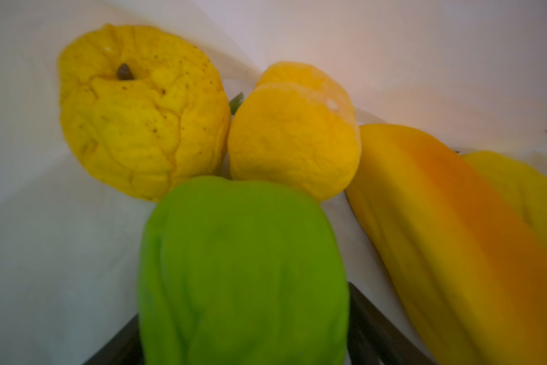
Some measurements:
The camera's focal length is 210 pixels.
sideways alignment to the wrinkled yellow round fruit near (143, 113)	3.8 centimetres left
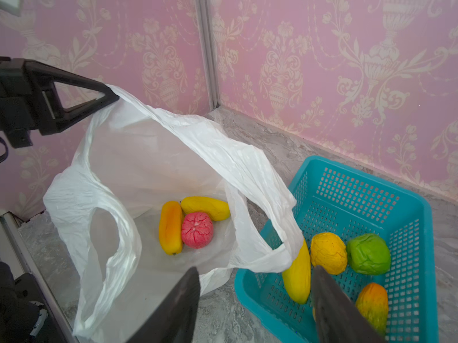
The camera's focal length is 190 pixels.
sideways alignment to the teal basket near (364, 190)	26.5 centimetres right
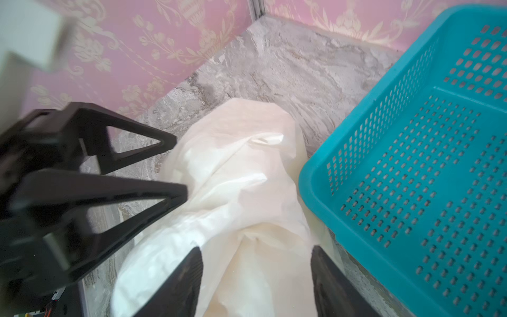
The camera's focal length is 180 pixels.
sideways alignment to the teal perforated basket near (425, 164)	25.1 centimetres right
